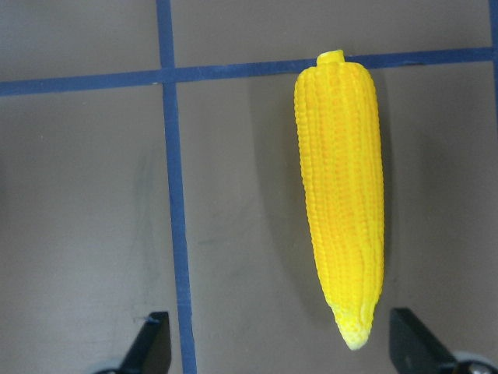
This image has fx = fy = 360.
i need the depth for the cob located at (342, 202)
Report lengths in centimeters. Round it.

Around 22 cm.

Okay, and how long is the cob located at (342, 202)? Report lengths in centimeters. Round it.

Around 19 cm.

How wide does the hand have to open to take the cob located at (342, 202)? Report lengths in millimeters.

Around 48 mm.

